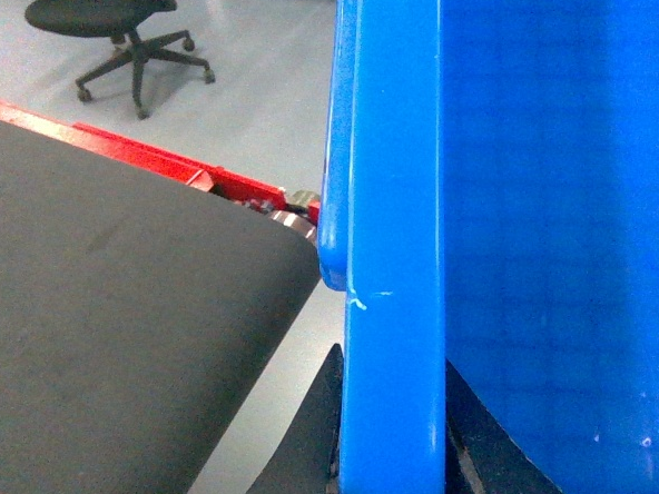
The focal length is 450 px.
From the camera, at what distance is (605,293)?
21.4cm

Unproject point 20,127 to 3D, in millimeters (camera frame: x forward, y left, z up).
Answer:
(629, 422, 164)

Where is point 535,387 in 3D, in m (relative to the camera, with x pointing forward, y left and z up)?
(0.206, -0.097, -0.066)

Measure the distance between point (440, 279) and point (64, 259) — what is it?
49.6 cm

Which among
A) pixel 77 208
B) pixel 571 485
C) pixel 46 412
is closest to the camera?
pixel 571 485

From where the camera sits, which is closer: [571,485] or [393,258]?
[393,258]

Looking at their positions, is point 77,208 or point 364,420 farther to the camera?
point 77,208

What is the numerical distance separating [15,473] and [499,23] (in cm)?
45.3

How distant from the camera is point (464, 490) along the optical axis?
6.9cm

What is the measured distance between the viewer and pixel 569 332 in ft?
0.69

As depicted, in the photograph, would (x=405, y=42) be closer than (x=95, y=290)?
Yes

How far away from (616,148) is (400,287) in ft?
0.72

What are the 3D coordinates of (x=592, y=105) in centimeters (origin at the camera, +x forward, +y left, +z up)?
(23.4, -13.9, 7.5)

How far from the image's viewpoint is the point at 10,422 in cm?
35.9

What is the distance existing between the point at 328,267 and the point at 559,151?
19.8 centimetres

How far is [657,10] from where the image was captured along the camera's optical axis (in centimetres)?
25.7

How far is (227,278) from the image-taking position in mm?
432

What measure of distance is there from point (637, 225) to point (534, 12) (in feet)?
0.45

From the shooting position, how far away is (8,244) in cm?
49.6

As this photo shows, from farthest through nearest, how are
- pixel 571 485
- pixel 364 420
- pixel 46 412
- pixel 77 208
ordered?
1. pixel 77 208
2. pixel 46 412
3. pixel 571 485
4. pixel 364 420

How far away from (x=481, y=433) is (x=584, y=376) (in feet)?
0.55

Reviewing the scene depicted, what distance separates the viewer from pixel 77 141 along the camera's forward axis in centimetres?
62.0

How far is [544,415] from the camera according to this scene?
202mm
